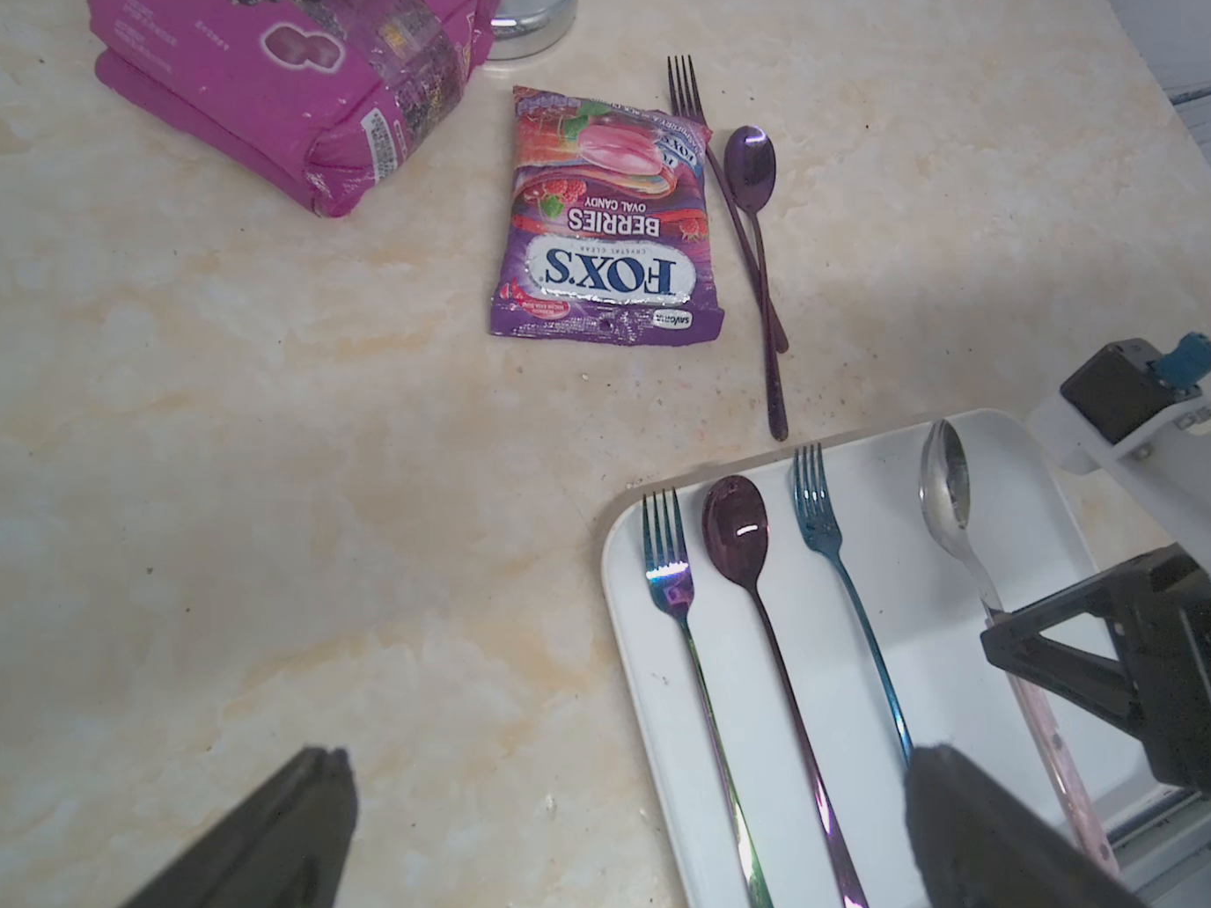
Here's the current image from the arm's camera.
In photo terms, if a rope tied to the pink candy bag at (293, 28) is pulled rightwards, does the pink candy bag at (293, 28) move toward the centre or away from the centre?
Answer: toward the centre
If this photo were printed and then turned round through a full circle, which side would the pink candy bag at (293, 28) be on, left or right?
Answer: left
